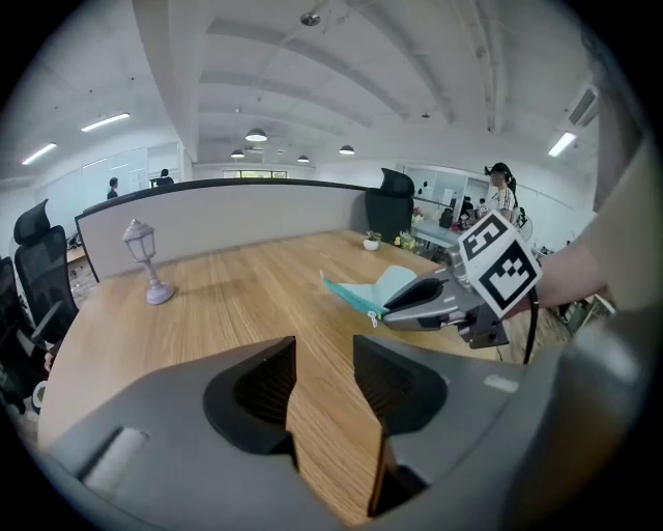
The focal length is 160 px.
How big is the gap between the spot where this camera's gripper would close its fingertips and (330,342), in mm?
160

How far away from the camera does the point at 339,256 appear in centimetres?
56.4

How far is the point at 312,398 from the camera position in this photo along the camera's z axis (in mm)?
163

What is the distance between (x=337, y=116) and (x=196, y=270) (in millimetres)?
6317

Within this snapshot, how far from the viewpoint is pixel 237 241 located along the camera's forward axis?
583mm

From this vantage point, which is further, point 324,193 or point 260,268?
point 324,193

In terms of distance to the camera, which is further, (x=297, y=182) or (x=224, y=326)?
(x=297, y=182)

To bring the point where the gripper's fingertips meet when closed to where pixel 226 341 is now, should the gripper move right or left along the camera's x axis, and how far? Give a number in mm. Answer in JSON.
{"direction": "left", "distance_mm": 179}

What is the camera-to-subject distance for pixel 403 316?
0.161 m

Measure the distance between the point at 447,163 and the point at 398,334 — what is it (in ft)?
19.423

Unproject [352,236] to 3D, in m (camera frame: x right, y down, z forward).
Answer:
(0.133, -0.132, 0.812)

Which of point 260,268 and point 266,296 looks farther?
point 260,268

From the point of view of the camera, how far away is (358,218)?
1018mm

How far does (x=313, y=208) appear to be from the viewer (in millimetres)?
764

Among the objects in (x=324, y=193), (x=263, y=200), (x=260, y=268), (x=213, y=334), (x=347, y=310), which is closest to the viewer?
(x=213, y=334)

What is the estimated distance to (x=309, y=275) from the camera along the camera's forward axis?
1.428 feet

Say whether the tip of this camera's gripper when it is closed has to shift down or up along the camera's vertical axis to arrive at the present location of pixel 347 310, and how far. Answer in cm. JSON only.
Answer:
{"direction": "down", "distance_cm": 5.0}

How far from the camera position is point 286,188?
2.087ft

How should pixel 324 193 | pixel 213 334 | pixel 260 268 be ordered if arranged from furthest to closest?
pixel 324 193
pixel 260 268
pixel 213 334

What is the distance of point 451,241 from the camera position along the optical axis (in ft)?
3.435

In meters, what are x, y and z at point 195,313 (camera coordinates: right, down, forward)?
(-0.274, 0.108, 0.258)

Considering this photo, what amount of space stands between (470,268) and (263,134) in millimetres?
4539

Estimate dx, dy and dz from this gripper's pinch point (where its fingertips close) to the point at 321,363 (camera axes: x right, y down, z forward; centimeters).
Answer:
(-1.7, 10.0, 10.1)

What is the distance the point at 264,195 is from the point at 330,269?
1.361 ft

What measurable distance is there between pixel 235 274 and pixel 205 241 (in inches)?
9.85

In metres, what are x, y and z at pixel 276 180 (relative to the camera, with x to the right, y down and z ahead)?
(-0.218, -0.344, 0.603)

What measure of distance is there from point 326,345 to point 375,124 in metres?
6.979
